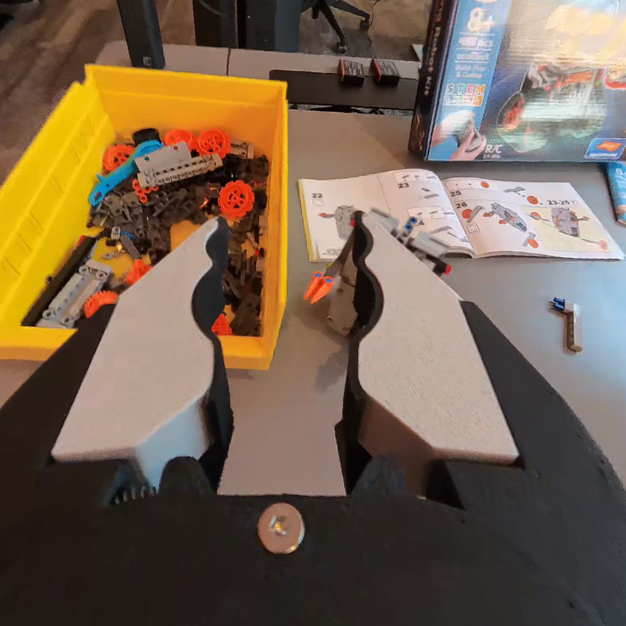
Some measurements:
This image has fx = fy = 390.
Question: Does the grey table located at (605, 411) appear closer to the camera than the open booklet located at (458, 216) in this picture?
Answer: Yes

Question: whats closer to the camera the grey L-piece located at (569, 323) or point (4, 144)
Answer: The grey L-piece located at (569, 323)

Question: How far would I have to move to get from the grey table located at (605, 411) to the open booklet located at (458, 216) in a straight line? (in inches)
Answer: About 9.1 in

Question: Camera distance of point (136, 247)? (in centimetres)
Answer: About 37.4 cm

